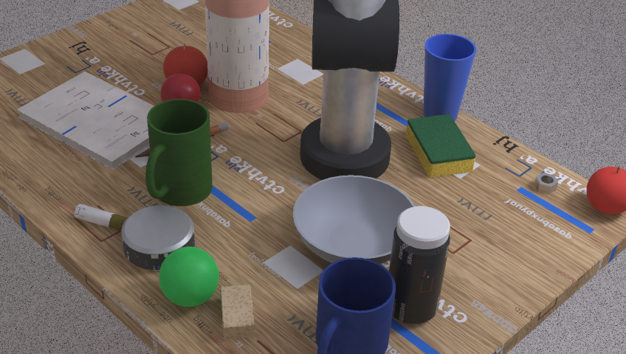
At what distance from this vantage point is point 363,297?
1.03 metres

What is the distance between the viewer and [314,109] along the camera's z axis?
4.460ft

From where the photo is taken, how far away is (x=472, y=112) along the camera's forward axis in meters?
2.52

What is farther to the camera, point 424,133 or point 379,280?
point 424,133

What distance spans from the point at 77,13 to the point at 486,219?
1.99m

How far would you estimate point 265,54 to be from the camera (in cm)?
131.3

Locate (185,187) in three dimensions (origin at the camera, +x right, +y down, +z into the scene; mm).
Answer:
(-159, 13, 1164)

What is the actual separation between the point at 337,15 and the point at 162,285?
1.233 feet

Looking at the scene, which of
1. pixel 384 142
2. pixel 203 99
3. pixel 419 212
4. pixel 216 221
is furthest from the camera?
pixel 203 99

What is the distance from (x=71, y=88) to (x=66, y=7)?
1.62 meters

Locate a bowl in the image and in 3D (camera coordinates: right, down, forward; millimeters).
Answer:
[350,217], at (47, 52, 1170)

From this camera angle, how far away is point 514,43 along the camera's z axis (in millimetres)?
2805

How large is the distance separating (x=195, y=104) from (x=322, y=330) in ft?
1.14

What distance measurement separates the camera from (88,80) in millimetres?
1371

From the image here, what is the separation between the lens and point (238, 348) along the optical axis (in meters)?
1.00

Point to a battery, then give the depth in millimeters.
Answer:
(100,217), 1137 millimeters

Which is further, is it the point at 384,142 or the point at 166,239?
the point at 384,142

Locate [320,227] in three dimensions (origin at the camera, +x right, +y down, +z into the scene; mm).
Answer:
(10, 63, 1151)

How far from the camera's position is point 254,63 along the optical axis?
1302mm
